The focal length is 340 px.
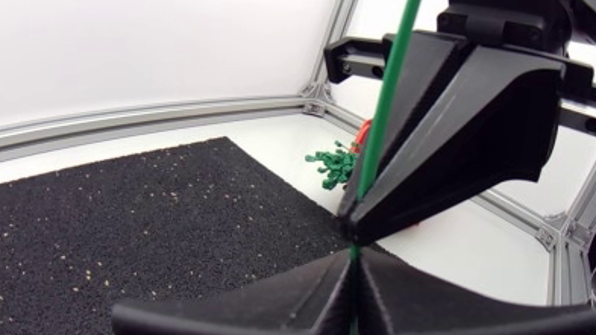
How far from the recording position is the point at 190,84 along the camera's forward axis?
64.3 centimetres

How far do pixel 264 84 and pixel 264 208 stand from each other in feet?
1.403

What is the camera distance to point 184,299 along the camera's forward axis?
0.935 ft

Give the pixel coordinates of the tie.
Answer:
(384, 99)

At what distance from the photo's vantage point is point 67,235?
0.298 meters

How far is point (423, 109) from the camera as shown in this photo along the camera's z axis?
0.097 metres

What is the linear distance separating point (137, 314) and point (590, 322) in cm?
6.4

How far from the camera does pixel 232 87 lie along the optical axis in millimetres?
726

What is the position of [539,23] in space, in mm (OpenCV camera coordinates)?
(89, -55, 98)

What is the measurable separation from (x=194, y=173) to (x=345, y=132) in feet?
1.514

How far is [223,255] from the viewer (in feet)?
1.152

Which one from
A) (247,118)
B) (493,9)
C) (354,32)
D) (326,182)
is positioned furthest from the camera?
(354,32)

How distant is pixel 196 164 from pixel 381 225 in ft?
1.471

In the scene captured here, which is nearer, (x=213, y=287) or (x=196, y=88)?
(x=213, y=287)

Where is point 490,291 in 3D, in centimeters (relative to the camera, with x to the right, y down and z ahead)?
(26.2, 17.7, 40.3)

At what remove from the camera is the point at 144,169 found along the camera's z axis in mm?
446

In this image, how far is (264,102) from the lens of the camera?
2.513 ft

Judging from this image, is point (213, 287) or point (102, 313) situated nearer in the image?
point (102, 313)
